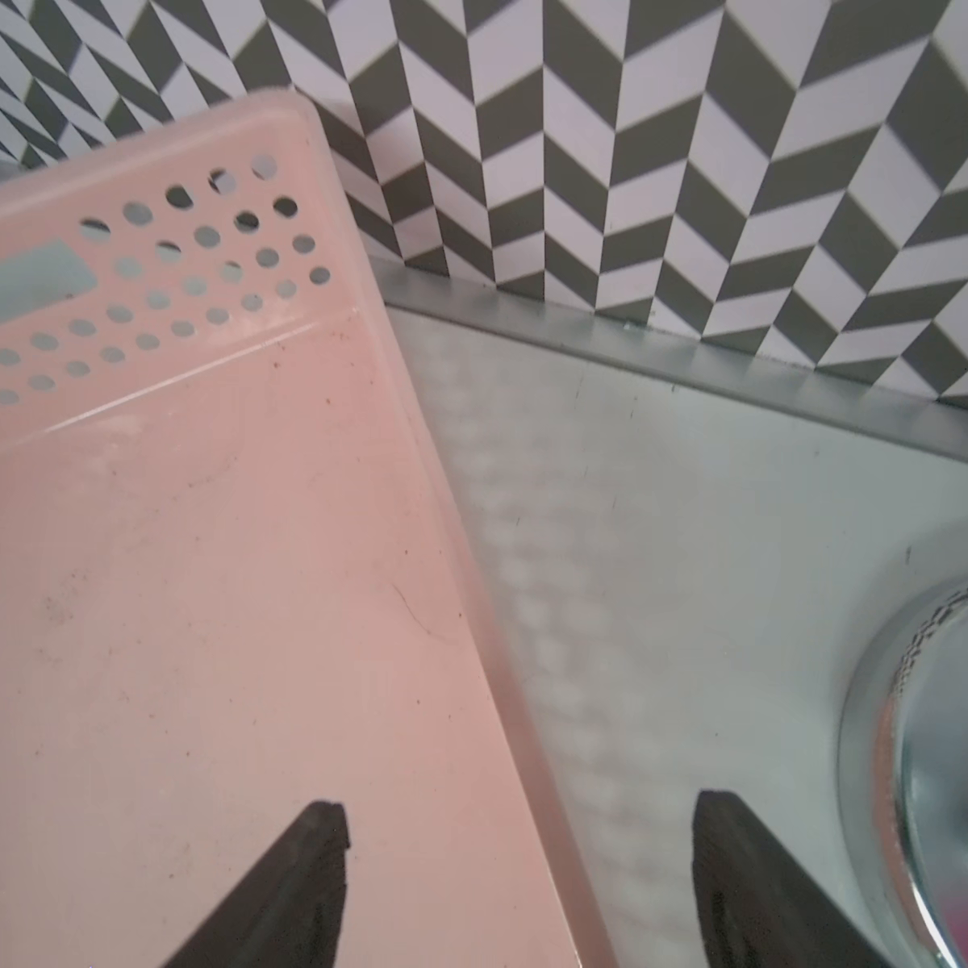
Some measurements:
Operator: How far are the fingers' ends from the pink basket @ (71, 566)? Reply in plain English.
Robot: Straight-line range from the fingertips to the pink basket @ (71, 566): 21.0 cm.
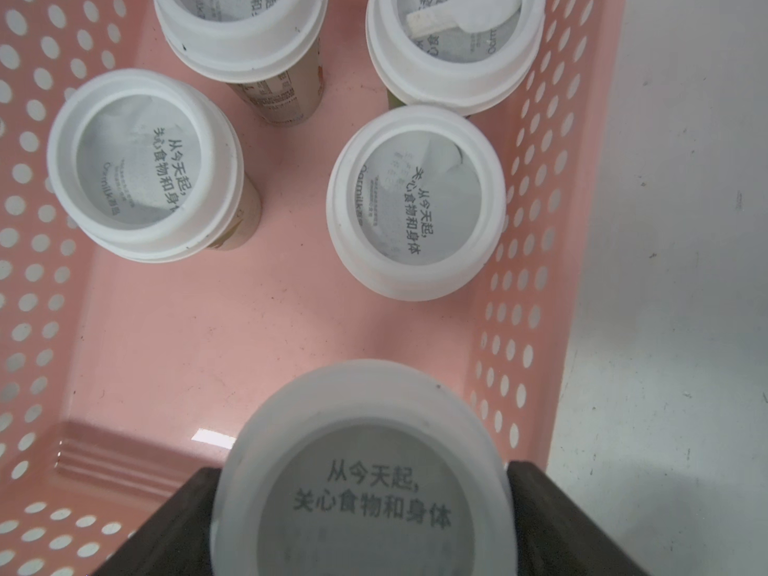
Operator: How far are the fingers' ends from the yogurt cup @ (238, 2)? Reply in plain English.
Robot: Straight-line range from the fingertips to the yogurt cup @ (238, 2): 17.1 cm.
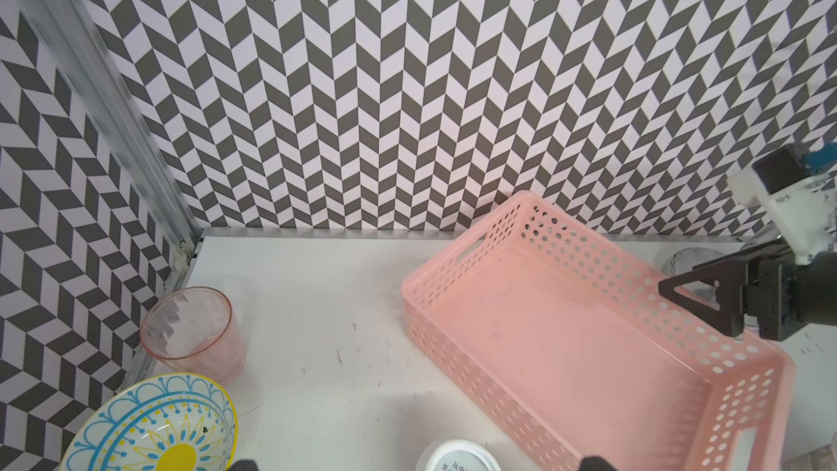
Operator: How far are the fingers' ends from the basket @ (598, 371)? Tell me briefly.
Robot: Straight-line range from the fingertips to the basket @ (598, 371): 39.9 cm.
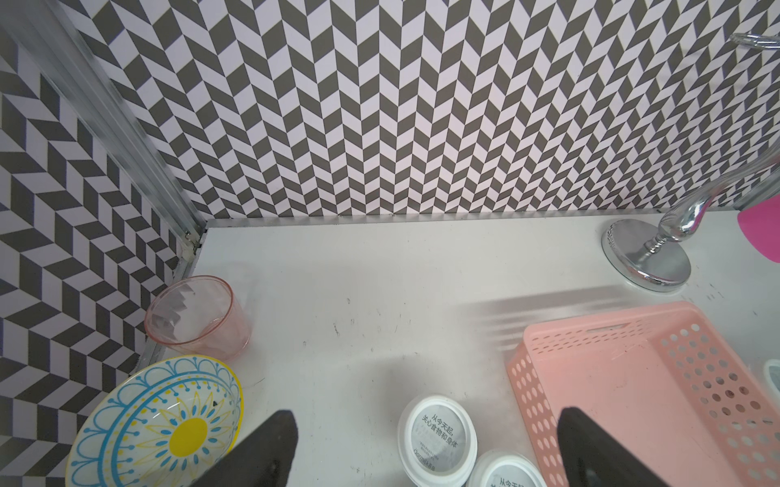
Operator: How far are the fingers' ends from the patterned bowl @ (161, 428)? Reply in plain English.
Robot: Straight-line range from the fingertips to the patterned bowl @ (161, 428): 31.4 cm.
